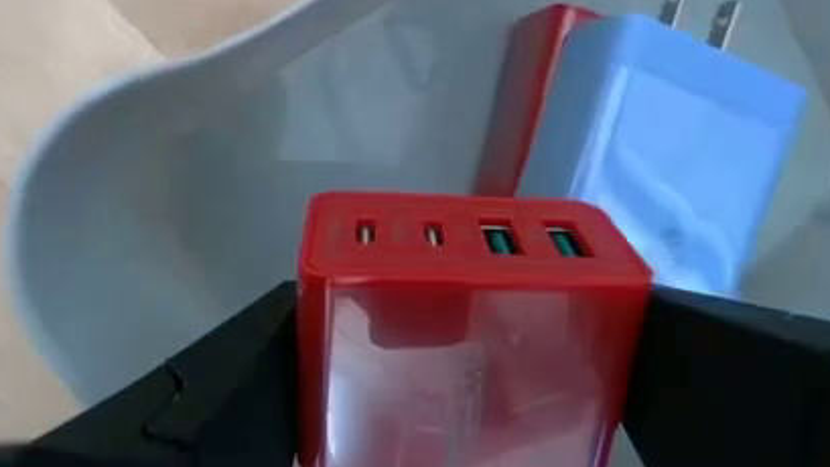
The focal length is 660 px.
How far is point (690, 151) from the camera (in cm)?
12.9
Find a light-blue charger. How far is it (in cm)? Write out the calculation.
Location: (674, 141)
Edge pixels: (551, 85), (777, 171)
Apparent size = √((777 - 551)² + (171 - 85)²) = 242 px
Physical size ≈ 4.8 cm
Distance from the camera = focal length · physical size / apparent size = 660 · 4.8 / 242 = 13.1 cm
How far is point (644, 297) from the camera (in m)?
0.09
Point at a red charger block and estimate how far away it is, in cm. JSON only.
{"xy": [473, 366], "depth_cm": 8.4}
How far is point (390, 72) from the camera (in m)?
0.17
